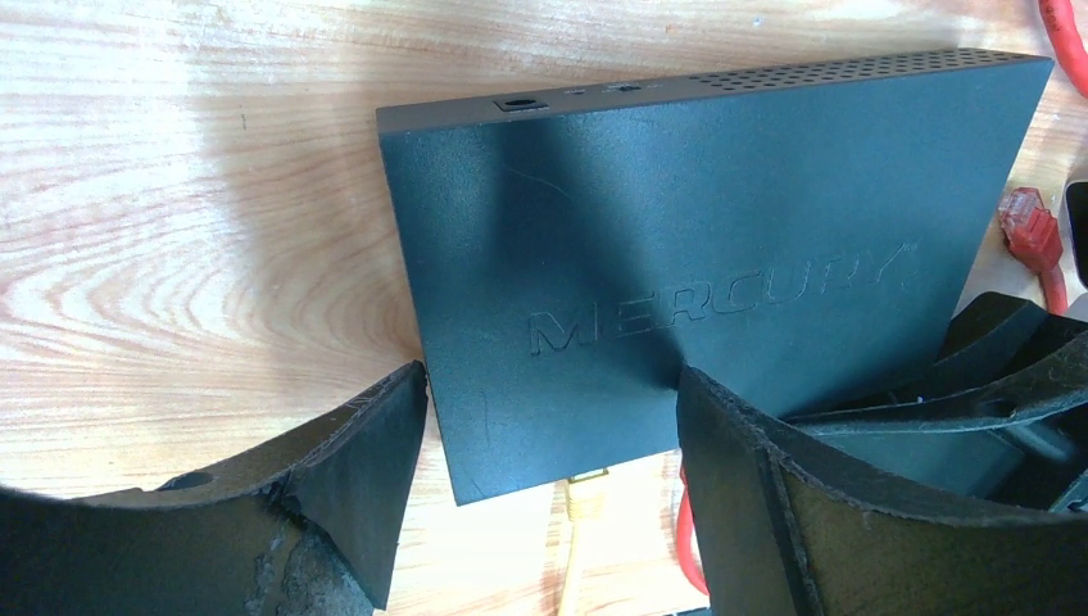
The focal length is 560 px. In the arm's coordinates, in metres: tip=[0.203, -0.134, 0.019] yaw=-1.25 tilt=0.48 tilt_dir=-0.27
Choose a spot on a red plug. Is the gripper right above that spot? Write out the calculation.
Red plug: at (1029, 223)
Going straight down, the gripper lands at: (548, 377)
Gap right in the picture ≈ 0.177 m
Gap up in the picture ≈ 0.025 m
Picture right, in the arm's axes = (cos(yaw), sin(yaw)) = (cos(-1.25), sin(-1.25)) = (0.315, -0.949)
Picture up, in the arm's axes = (-sin(yaw), cos(yaw)) = (0.949, 0.315)
Move = gap right × picture right + gap up × picture up = 0.177 × (0.315, -0.949) + 0.025 × (0.949, 0.315) = (0.079, -0.160) m
Goal = tip + move = (0.203, -0.134) + (0.079, -0.160) = (0.282, -0.294) m
Length of the move = √(0.079² + (-0.160)²) = 0.178 m
Lined up (within 0.02 m)? 0.178 ≥ 0.02, so no
